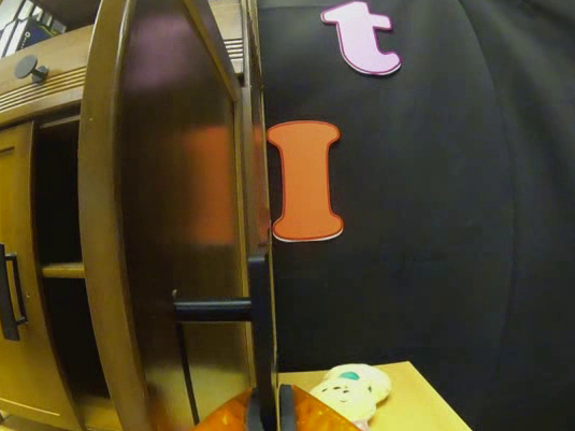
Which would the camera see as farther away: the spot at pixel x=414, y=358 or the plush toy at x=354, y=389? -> the spot at pixel x=414, y=358
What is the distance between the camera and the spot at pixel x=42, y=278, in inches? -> 13.4 inches
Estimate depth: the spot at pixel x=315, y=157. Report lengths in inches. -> 30.8 inches
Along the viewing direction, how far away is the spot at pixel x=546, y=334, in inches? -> 27.0 inches
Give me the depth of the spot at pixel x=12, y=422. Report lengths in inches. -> 14.6 inches
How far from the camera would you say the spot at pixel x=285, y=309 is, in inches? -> 30.7 inches
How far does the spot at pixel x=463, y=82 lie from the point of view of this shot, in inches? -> 31.1 inches
